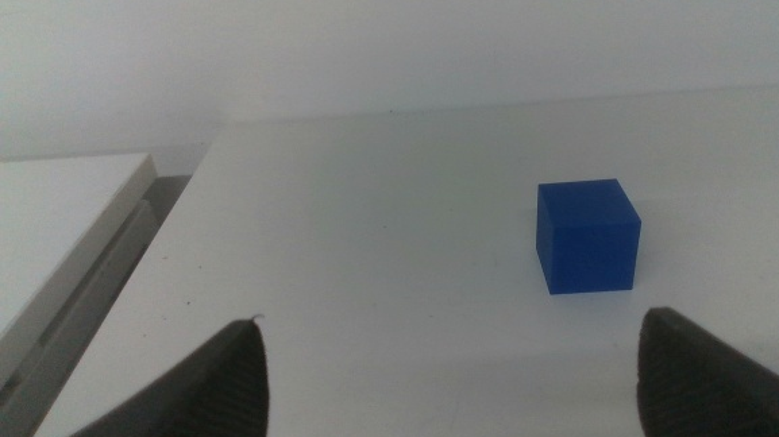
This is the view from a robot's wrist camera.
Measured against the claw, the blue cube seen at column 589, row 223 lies right.
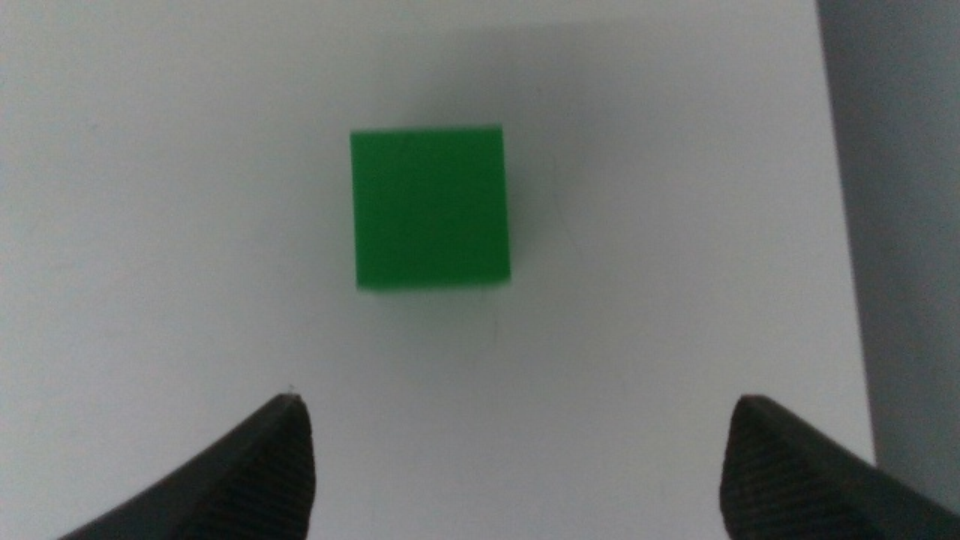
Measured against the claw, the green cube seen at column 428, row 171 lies left.
